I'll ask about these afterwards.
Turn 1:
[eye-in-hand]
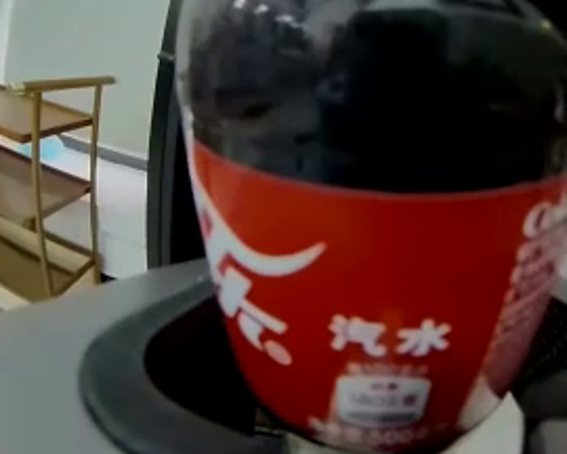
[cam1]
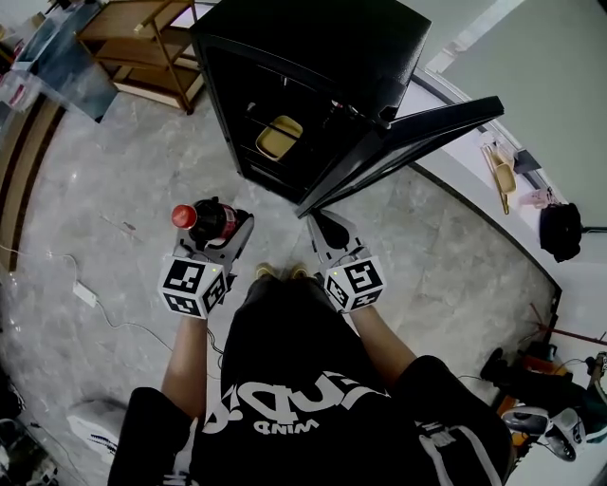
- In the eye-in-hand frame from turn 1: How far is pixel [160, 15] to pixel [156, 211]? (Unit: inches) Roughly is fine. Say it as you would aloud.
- Thirty-eight inches.
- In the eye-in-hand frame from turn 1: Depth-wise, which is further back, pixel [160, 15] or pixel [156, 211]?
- Pixel [160, 15].
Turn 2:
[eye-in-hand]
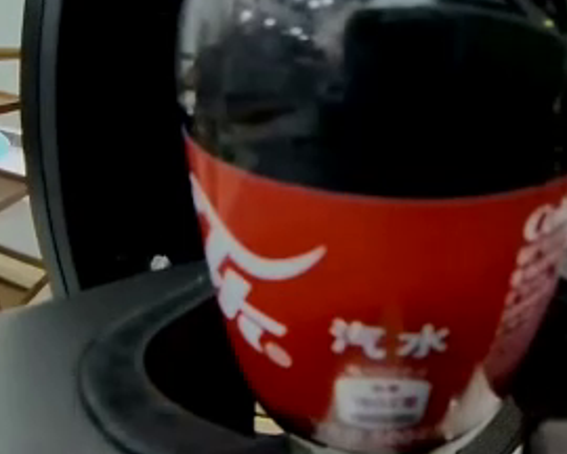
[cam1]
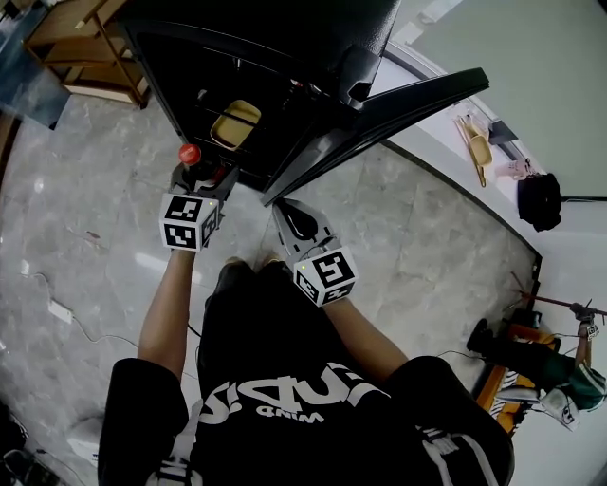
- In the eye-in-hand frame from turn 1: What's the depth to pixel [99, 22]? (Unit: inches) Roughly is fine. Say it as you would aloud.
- Forty inches.
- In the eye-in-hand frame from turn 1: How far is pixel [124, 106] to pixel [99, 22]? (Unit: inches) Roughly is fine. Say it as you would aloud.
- Thirteen inches.
